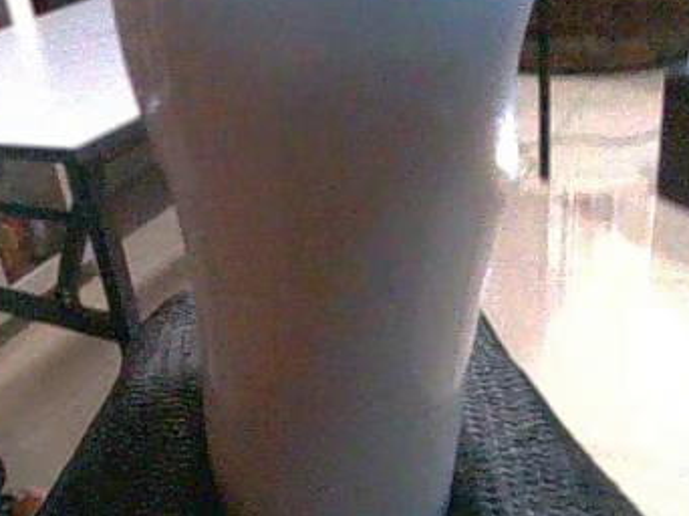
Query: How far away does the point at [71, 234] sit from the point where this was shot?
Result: about 799 millimetres
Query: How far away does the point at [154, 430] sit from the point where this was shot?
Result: about 63 millimetres
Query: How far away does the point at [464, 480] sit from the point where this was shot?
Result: about 67 millimetres
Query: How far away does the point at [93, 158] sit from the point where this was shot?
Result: about 703 millimetres
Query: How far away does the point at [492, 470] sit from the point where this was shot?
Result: about 67 millimetres
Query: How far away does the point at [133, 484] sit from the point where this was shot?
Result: about 59 millimetres
